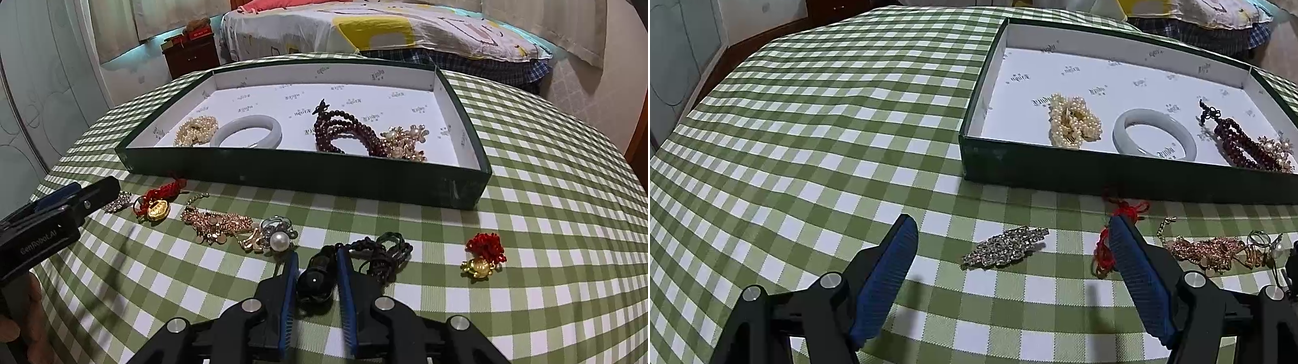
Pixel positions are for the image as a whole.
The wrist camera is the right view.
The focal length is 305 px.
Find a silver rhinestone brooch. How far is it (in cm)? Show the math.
Pixel: (1007, 246)
Edge pixels: (960, 265), (1049, 232)
Size in pixels = √((1049 − 960)² + (265 − 232)²) = 95 px
True size ≈ 4.8 cm
Distance from the camera = focal length × true size ÷ size in pixels = 305 × 4.8 ÷ 95 = 15.4 cm
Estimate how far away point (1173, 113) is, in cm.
25.6
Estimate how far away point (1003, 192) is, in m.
0.176
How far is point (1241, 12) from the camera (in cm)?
94.9
